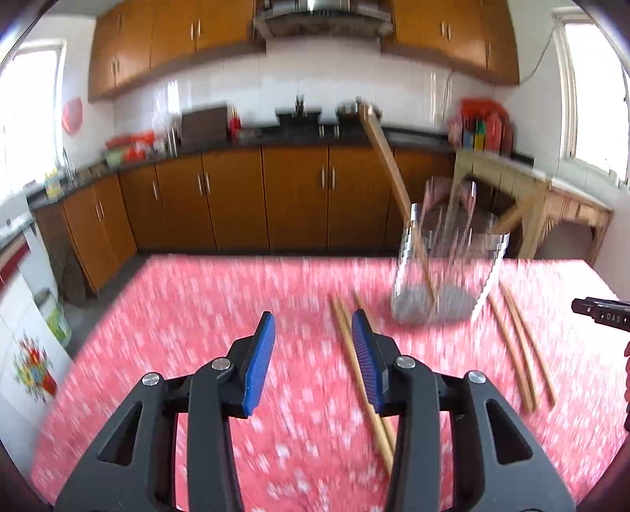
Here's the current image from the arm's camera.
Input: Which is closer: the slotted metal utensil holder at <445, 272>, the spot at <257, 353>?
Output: the spot at <257, 353>
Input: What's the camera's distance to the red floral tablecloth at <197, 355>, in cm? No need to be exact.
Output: 25 cm
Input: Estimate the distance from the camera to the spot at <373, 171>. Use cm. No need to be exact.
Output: 129 cm
